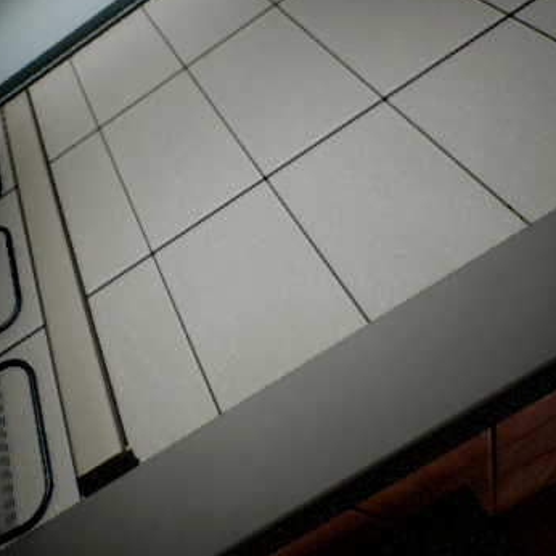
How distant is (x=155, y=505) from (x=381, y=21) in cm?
181

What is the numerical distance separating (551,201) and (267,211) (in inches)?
31.5

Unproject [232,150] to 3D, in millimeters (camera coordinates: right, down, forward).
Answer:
(-178, -490, 1902)

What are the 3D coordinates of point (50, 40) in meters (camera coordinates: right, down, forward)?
(-1.13, -1.18, 2.29)

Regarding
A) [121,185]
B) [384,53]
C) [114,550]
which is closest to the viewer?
[114,550]

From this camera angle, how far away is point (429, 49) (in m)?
1.80

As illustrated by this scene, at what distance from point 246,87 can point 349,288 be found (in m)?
0.99

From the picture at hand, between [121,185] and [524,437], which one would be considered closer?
[121,185]

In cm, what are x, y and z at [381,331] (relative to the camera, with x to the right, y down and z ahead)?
(26, 13, 143)

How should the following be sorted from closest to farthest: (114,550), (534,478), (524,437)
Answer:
1. (114,550)
2. (524,437)
3. (534,478)

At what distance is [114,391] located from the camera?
5.38 feet

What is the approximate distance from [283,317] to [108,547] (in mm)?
773

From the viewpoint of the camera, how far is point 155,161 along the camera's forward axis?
6.60ft

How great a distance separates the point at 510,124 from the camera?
1.59 m

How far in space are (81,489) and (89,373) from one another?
0.33m

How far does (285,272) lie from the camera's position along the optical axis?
1625mm

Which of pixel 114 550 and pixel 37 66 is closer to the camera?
pixel 114 550

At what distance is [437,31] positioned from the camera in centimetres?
182

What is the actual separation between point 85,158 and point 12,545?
147 centimetres

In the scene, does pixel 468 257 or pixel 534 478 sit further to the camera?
pixel 534 478

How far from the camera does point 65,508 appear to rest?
1.53 metres

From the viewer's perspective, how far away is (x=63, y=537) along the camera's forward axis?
1469 millimetres

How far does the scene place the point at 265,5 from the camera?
2.20 meters
